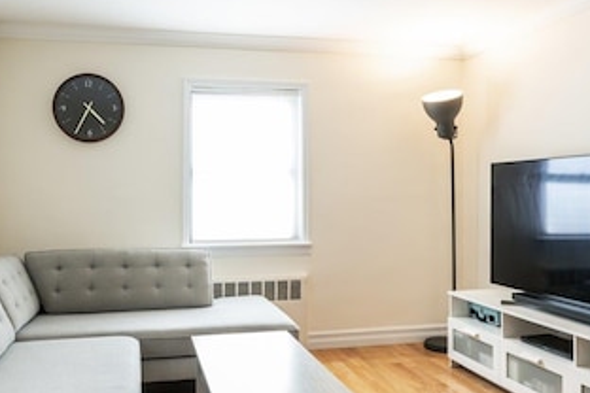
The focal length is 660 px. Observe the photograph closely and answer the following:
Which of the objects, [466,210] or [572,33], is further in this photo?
[466,210]

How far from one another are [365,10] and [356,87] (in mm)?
997

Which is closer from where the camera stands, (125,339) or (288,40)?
(125,339)

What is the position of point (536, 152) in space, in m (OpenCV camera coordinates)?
(1.60, -0.29, 4.28)

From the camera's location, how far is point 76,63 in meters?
4.82

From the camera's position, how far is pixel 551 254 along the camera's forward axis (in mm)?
3584

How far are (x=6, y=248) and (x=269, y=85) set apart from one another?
214 cm

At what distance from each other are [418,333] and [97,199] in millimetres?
2622

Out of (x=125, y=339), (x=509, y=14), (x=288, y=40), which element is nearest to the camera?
(x=125, y=339)

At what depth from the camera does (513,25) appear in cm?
450

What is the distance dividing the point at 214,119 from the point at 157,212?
800 mm

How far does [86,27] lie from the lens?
4.77m

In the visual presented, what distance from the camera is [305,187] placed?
16.6 feet

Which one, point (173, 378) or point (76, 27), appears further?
point (76, 27)

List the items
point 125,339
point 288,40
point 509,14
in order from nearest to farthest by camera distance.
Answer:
point 125,339 < point 509,14 < point 288,40

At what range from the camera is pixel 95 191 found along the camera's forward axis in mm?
4815

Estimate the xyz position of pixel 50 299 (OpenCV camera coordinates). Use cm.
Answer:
(-151, 65, 430)

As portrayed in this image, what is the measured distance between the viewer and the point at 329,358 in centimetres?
479

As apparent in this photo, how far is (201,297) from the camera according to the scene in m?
4.43

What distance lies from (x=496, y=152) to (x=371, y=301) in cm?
149

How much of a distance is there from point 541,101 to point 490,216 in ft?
2.75

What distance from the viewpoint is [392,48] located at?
515 cm

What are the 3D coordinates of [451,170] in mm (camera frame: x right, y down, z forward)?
(1259, -203, 5246)
